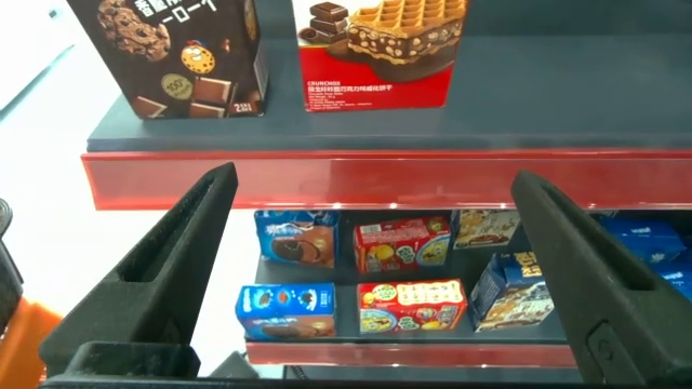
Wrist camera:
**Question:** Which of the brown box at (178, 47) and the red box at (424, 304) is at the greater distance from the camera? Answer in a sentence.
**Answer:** It's the red box.

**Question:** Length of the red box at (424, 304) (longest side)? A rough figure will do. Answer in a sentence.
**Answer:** It measures roughly 15 cm.

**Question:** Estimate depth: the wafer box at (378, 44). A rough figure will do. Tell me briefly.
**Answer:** 24 cm, roughly.

